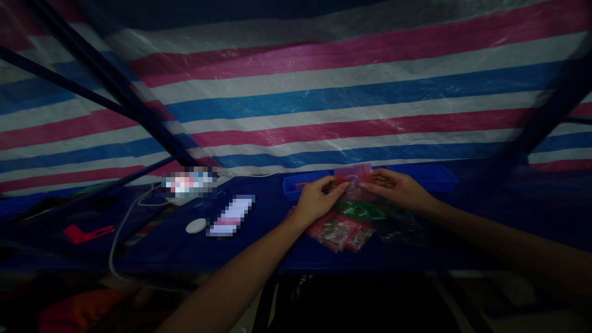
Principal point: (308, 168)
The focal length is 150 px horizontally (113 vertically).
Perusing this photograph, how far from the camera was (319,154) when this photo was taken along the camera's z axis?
1.859 feet

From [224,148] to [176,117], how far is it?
0.186 meters

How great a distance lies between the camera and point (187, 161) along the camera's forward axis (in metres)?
0.588

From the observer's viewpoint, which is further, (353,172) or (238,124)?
(238,124)

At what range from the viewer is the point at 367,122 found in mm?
505

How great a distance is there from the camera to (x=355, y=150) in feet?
1.881

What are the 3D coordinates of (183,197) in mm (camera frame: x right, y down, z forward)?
(-403, 124, 484)

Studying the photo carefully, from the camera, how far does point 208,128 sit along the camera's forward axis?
0.512 m

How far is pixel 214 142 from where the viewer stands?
580 millimetres

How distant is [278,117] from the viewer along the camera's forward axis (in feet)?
1.601

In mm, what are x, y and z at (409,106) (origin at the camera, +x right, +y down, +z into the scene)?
(318, -261, 474)

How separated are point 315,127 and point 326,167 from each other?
0.204m

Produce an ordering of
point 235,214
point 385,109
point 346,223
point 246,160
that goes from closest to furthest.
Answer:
1. point 346,223
2. point 235,214
3. point 385,109
4. point 246,160

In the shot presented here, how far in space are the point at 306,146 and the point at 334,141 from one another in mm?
105

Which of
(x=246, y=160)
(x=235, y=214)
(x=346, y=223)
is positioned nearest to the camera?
(x=346, y=223)

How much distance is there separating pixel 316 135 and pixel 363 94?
0.212m

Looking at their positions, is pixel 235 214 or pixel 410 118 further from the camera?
pixel 410 118

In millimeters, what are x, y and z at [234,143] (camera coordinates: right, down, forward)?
(-274, -126, 560)

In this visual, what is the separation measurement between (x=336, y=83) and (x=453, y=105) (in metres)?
0.359

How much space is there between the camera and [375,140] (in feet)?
1.803

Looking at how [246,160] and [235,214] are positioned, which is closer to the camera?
[235,214]

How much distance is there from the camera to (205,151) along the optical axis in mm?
605

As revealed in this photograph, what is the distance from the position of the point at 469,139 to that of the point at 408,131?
0.678ft
